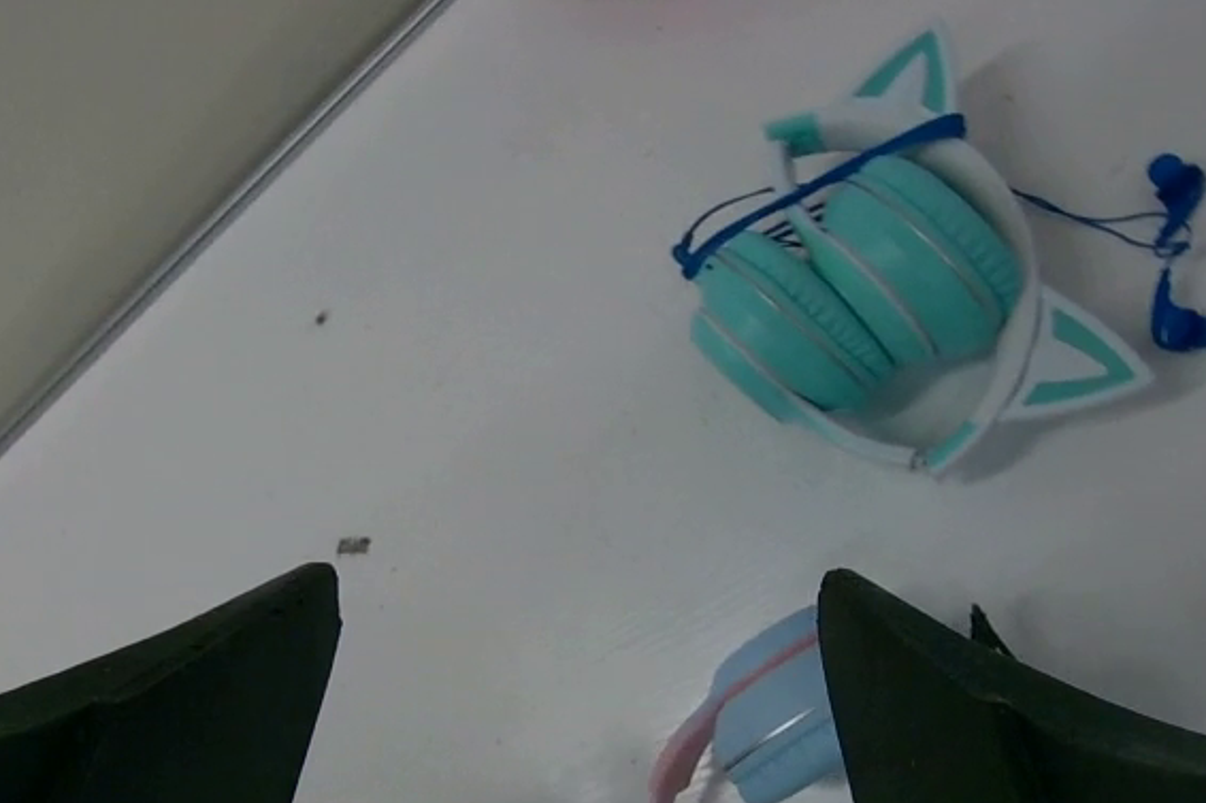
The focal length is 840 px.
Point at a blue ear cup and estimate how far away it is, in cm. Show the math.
Location: (761, 295)
Opposite edges: (716, 254), (867, 393)
Span in the image = sqrt((867 - 716)**2 + (393 - 254)**2) = 205 px
True span ~ 8.3 cm
Distance from the camera = focal length * true span / span in the image = 840 * 8.3 / 205 = 34.0 cm
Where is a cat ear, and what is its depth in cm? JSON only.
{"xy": [1083, 367], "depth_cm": 29.8}
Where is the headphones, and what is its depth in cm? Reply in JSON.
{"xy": [766, 720], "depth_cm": 29.6}
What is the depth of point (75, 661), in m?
0.66
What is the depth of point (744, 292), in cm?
32.9
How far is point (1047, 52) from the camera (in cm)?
36.0
